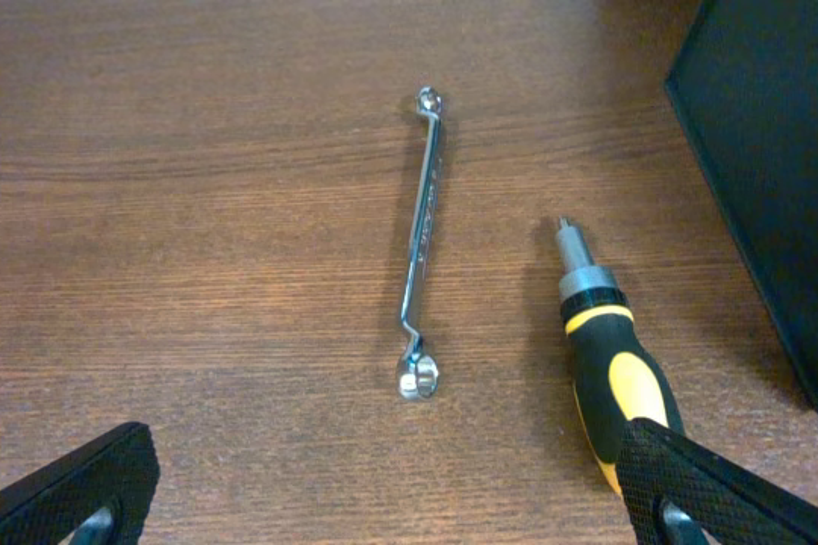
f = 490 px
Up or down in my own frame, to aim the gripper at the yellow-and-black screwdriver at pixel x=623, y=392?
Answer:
down
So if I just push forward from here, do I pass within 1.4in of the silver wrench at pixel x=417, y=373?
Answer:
No.
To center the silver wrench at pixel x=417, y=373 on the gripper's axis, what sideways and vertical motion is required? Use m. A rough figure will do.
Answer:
0.01 to the right / 0.05 down
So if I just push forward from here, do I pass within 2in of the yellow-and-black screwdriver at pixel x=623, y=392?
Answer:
No.
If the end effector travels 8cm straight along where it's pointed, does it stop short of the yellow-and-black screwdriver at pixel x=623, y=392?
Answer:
No.
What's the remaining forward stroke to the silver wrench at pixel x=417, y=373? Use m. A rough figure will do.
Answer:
0.09
